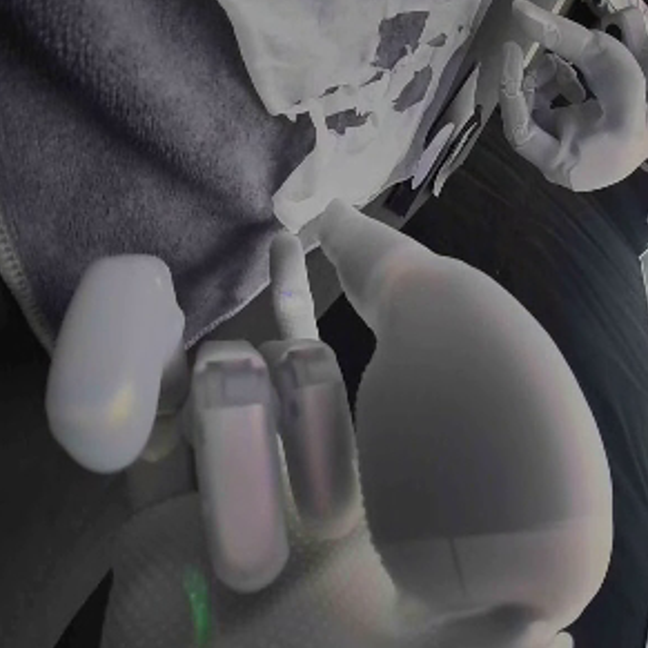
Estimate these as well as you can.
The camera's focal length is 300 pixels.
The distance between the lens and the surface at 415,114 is 8.7 inches.
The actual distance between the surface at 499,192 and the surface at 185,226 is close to 58.4 inches.
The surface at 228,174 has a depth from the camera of 4.3 inches.
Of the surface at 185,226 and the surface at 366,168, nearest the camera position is the surface at 185,226.
